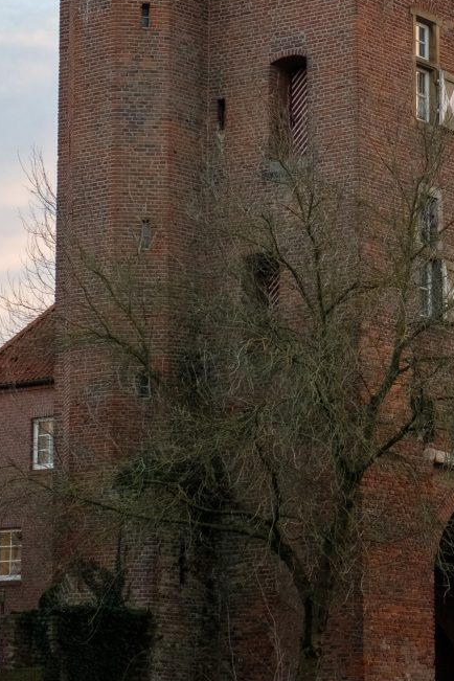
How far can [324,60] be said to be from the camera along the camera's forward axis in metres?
34.2

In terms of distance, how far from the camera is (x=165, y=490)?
30902mm

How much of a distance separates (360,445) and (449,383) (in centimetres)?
261

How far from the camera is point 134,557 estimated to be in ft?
108

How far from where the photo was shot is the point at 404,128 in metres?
34.5

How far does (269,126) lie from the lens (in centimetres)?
3476

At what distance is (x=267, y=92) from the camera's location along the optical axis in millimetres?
34862

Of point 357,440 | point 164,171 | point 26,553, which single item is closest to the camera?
point 357,440

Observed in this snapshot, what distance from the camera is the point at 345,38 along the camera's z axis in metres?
34.1

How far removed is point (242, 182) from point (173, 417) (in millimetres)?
4829

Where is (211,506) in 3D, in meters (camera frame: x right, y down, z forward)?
(-0.23, 2.57, 32.11)

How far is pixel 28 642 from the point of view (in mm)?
32627

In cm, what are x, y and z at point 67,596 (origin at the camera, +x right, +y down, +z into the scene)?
(-252, 404, 3303)

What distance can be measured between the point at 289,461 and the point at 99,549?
5.15 metres

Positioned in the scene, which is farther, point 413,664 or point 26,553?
point 26,553

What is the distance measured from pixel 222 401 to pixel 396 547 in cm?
408

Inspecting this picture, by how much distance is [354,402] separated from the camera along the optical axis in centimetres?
3019

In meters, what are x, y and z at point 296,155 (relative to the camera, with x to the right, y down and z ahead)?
(1.16, -3.09, 34.06)

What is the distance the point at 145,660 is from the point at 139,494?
10.5 ft

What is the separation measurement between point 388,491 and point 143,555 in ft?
13.2

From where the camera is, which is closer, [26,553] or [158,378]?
[158,378]

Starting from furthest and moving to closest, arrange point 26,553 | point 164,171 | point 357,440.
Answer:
1. point 26,553
2. point 164,171
3. point 357,440

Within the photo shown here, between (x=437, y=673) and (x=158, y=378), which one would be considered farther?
(x=437, y=673)
